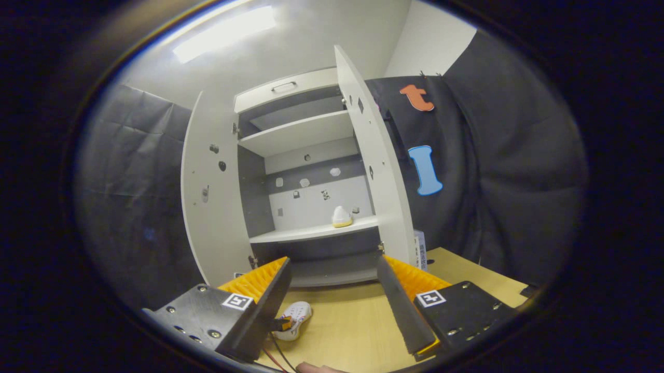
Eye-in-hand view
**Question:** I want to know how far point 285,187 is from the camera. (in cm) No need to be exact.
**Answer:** 85 centimetres.

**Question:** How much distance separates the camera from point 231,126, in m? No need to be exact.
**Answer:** 0.54 metres.

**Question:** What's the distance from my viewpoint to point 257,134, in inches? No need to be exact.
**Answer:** 24 inches.

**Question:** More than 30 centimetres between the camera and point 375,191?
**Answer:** Yes.

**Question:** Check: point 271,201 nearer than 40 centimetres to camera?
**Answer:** No.

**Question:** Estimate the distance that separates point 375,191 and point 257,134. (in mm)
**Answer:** 535 millimetres.

